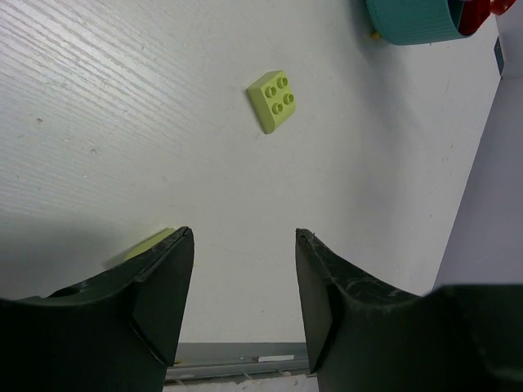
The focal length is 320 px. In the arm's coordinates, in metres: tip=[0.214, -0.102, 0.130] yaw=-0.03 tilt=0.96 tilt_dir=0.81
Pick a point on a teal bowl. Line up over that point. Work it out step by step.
Teal bowl: at (404, 22)
Where the gripper would land: (136, 194)
Error right in the picture ≈ 0.270 m
Error up in the picture ≈ 0.155 m
Picture right, in the arm's axes = (cos(yaw), sin(yaw)) = (cos(-0.03), sin(-0.03)) = (1.000, -0.030)
Picture up, in the arm's axes = (-sin(yaw), cos(yaw)) = (0.030, 1.000)
Move = error right × picture right + error up × picture up = 0.270 × (1.000, -0.030) + 0.155 × (0.030, 1.000) = (0.275, 0.147) m
New position = tip + move = (0.214, -0.102) + (0.275, 0.147) = (0.489, 0.045) m
Distance to move = √(0.275² + 0.147²) = 0.312 m
Already lined up (within 0.02 m)? 0.312 ≥ 0.02, so no
